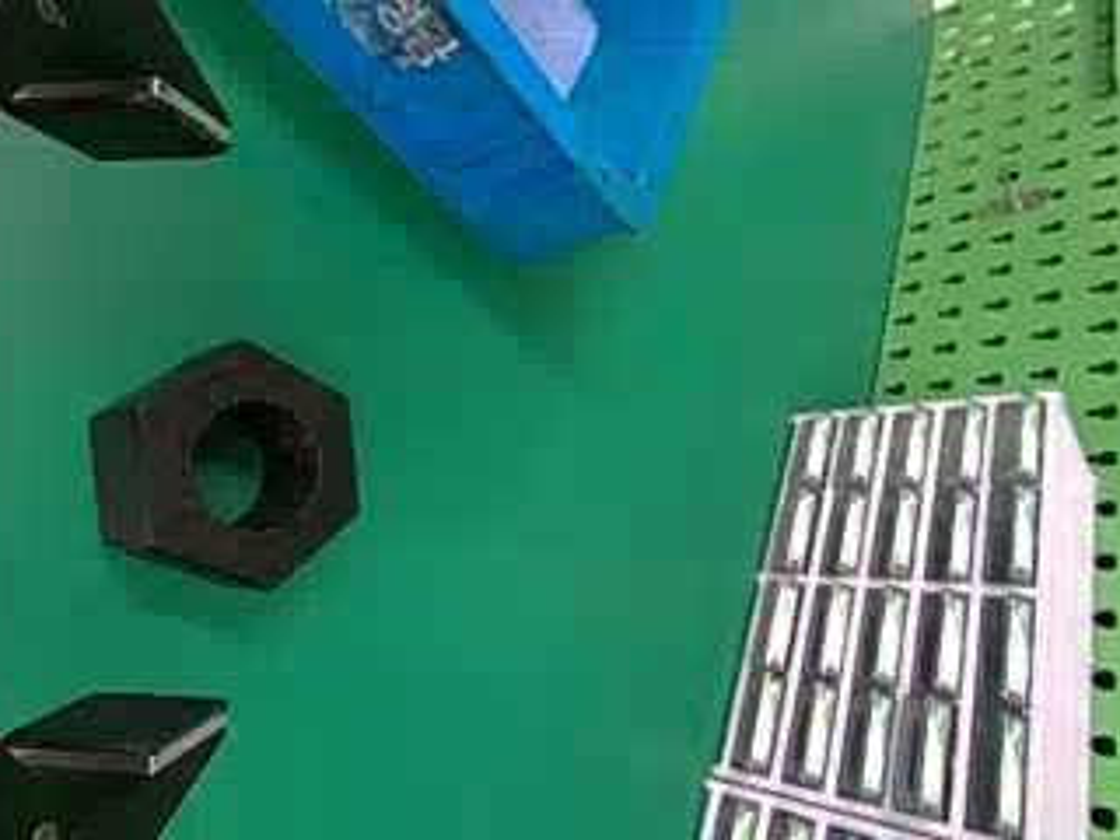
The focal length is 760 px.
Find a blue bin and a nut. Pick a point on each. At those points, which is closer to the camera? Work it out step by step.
Blue bin: pixel (519, 173), depth ≈ 38.8 cm
Nut: pixel (162, 470), depth ≈ 26.2 cm
Depths: 26.2 < 38.8
Answer: nut
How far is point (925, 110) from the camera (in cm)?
106.4
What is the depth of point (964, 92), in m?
1.035
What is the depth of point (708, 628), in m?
0.588
